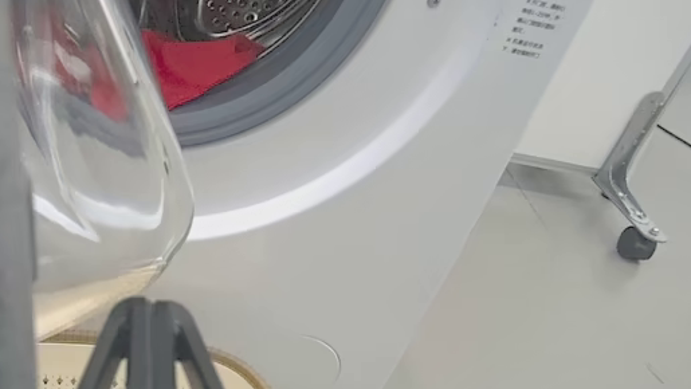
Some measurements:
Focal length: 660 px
Please tell me the depth of the spot at [238, 293] as seen from the camera. (Unit: inches)
Approximately 22.0 inches.
What distance separates the spot at [235, 121] from the camera? (Unit: inches)
I'd estimate 19.1 inches.
Which one is less deep in the scene, the spot at [476, 333] or the spot at [235, 169]?
Should be the spot at [235, 169].
What distance separates the spot at [238, 293] from the spot at [476, 333]? (Unit: inches)
17.1 inches
Give me the depth of the spot at [426, 179]. (Unit: inches)
Somewhere near 21.0 inches.
